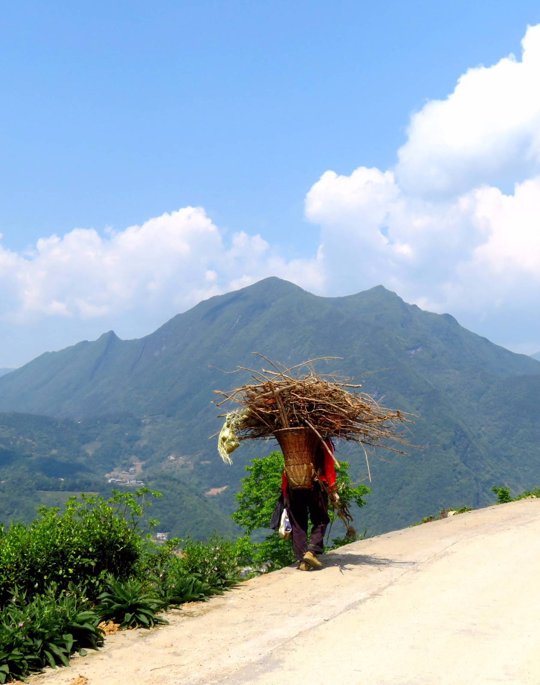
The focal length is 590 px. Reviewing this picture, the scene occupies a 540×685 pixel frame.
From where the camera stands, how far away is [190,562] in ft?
21.2

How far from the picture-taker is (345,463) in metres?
14.1

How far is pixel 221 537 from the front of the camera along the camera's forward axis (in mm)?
7094

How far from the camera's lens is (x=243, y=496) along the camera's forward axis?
1698cm

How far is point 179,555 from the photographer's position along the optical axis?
22.9ft

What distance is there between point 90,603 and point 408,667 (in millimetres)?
2891

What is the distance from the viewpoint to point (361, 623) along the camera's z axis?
15.9 ft

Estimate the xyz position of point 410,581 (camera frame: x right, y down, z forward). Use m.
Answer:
(1.45, 2.47, 6.12)

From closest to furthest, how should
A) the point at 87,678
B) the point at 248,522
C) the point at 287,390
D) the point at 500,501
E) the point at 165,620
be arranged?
the point at 87,678, the point at 165,620, the point at 287,390, the point at 500,501, the point at 248,522

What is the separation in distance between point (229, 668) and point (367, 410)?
369cm

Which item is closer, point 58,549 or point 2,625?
point 2,625

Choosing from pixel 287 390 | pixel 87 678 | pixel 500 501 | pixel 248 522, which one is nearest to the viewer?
pixel 87 678

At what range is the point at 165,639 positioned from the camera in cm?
475

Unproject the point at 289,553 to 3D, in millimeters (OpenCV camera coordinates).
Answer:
(514, 5451, 15289)

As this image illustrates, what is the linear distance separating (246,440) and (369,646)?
367cm

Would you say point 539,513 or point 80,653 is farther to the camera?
point 539,513

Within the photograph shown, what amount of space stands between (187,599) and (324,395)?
8.89 ft

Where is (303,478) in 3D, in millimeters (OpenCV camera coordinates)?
(396, 1596, 6980)

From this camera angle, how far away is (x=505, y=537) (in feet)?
27.3

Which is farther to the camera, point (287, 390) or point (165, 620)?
point (287, 390)

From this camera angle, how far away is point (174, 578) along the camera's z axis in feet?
20.1

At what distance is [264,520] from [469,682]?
12.7m

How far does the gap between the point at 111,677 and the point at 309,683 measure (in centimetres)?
135
